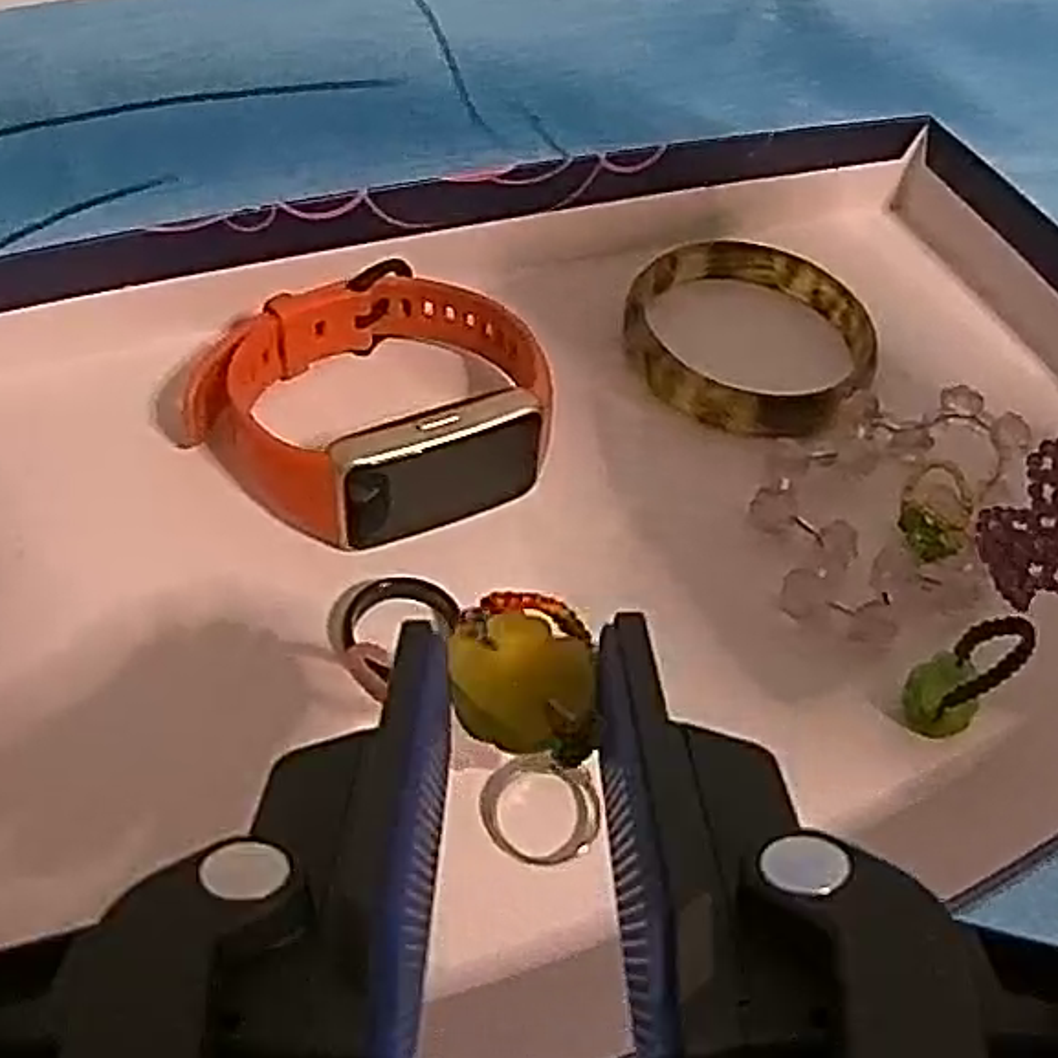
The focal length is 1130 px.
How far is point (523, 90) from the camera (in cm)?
33.0
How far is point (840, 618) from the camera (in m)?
0.212
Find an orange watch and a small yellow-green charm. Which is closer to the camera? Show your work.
Orange watch: pixel (428, 470), depth: about 20.8 cm
Small yellow-green charm: pixel (519, 670), depth: about 12.3 cm
Depths: 12.3 < 20.8
Closer to the camera: small yellow-green charm
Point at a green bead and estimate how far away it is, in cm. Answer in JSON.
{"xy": [937, 677], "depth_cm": 19.2}
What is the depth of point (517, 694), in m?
0.123
